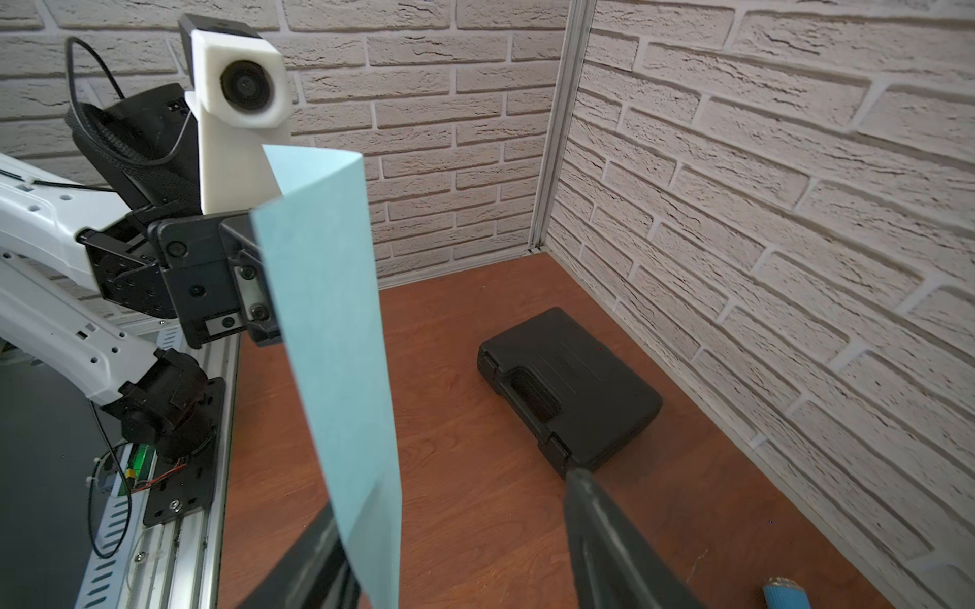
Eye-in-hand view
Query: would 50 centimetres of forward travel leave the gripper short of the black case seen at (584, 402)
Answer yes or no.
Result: no
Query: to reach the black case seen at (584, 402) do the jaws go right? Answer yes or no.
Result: yes
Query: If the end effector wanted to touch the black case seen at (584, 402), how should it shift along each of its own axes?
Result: right by 15.6 centimetres, down by 25.3 centimetres, forward by 31.7 centimetres
